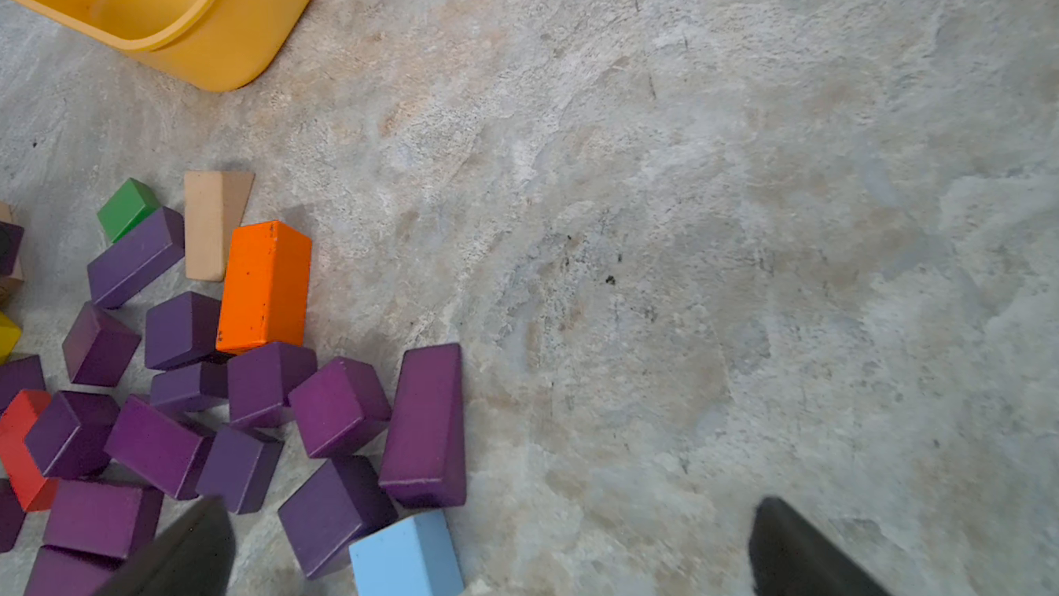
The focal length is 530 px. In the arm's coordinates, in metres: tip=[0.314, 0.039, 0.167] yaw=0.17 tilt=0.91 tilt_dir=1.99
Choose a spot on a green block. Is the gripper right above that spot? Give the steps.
Green block: at (130, 206)
Going straight down, the gripper lands at: (614, 495)
Offset right in the image ≈ -0.310 m
Offset up in the image ≈ 0.160 m
Image right, in the arm's axes = (cos(yaw), sin(yaw)) = (cos(0.17), sin(0.17)) = (0.986, 0.169)
Image up, in the arm's axes = (-sin(yaw), cos(yaw)) = (-0.169, 0.986)
Move = offset right × image right + offset up × image up = -0.310 × (0.986, 0.169) + 0.160 × (-0.169, 0.986) = (-0.333, 0.105) m
Goal = tip + move = (0.314, 0.039) + (-0.333, 0.105) = (-0.019, 0.144) m
Length of the move = √((-0.333)² + 0.105²) = 0.349 m
Lined up (within 0.02 m)? 0.349 ≥ 0.02, so no
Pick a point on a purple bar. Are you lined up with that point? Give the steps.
Purple bar: at (424, 477)
Going straight down, the gripper lands at: (614, 495)
Offset right in the image ≈ -0.080 m
Offset up in the image ≈ 0.006 m
Image right, in the arm's axes = (cos(yaw), sin(yaw)) = (cos(0.17), sin(0.17)) = (0.986, 0.169)
Image up, in the arm's axes = (-sin(yaw), cos(yaw)) = (-0.169, 0.986)
Move = offset right × image right + offset up × image up = -0.080 × (0.986, 0.169) + 0.006 × (-0.169, 0.986) = (-0.080, -0.008) m
Goal = tip + move = (0.314, 0.039) + (-0.080, -0.008) = (0.234, 0.031) m
Length of the move = √((-0.080)² + (-0.008)²) = 0.080 m
Lined up (within 0.02 m)? 0.080 ≥ 0.02, so no
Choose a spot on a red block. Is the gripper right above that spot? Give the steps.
Red block: at (31, 484)
Going straight down, the gripper lands at: (614, 495)
Offset right in the image ≈ -0.334 m
Offset up in the image ≈ -0.002 m
Image right, in the arm's axes = (cos(yaw), sin(yaw)) = (cos(0.17), sin(0.17)) = (0.986, 0.169)
Image up, in the arm's axes = (-sin(yaw), cos(yaw)) = (-0.169, 0.986)
Move = offset right × image right + offset up × image up = -0.334 × (0.986, 0.169) + (-0.002) × (-0.169, 0.986) = (-0.329, -0.058) m
Goal = tip + move = (0.314, 0.039) + (-0.329, -0.058) = (-0.015, -0.019) m
Length of the move = √((-0.329)² + (-0.058)²) = 0.334 m
Lined up (within 0.02 m)? 0.334 ≥ 0.02, so no
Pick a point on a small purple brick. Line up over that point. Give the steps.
Small purple brick: at (146, 252)
Going straight down, the gripper lands at: (614, 495)
Offset right in the image ≈ -0.284 m
Offset up in the image ≈ 0.126 m
Image right, in the arm's axes = (cos(yaw), sin(yaw)) = (cos(0.17), sin(0.17)) = (0.986, 0.169)
Image up, in the arm's axes = (-sin(yaw), cos(yaw)) = (-0.169, 0.986)
Move = offset right × image right + offset up × image up = -0.284 × (0.986, 0.169) + 0.126 × (-0.169, 0.986) = (-0.301, 0.076) m
Goal = tip + move = (0.314, 0.039) + (-0.301, 0.076) = (0.013, 0.115) m
Length of the move = √((-0.301)² + 0.076²) = 0.310 m
Already lined up (within 0.02 m)? 0.310 ≥ 0.02, so no
